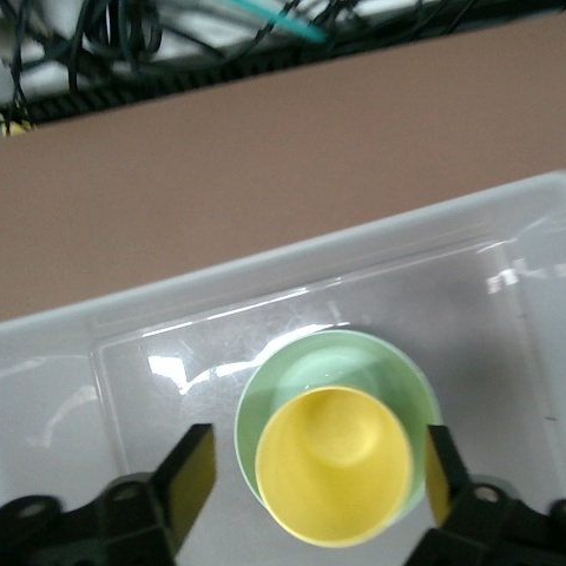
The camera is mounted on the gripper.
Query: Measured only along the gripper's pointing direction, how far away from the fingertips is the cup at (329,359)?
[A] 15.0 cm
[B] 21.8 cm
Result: [A] 15.0 cm
